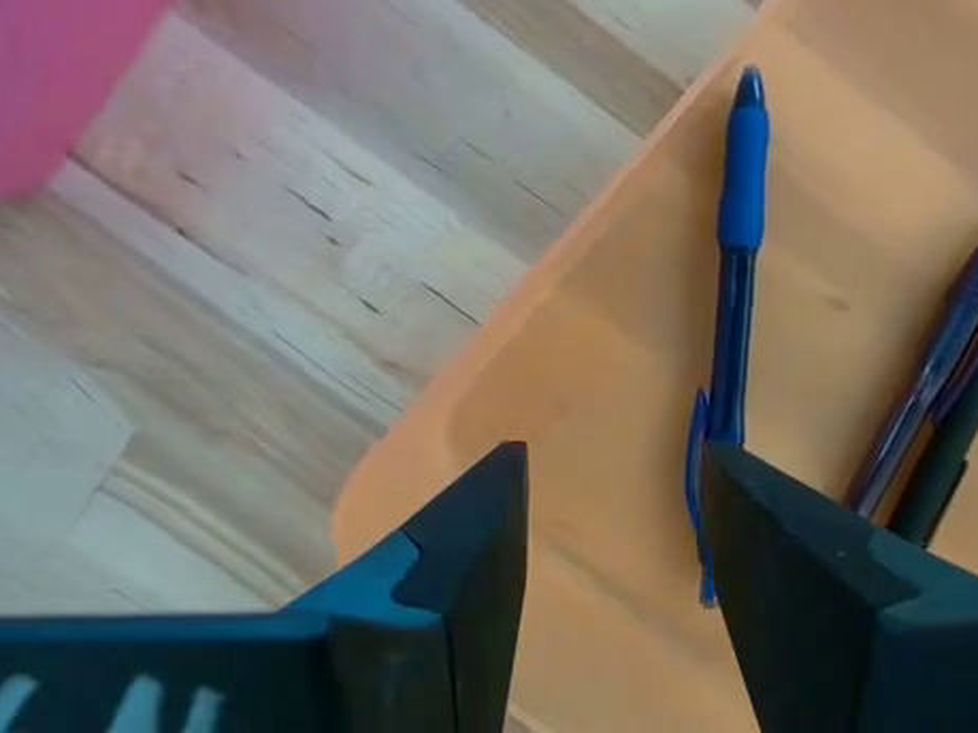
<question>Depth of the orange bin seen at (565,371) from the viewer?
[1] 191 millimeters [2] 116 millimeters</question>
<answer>1</answer>
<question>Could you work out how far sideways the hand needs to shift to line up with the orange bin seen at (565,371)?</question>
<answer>left by 9 millimeters</answer>
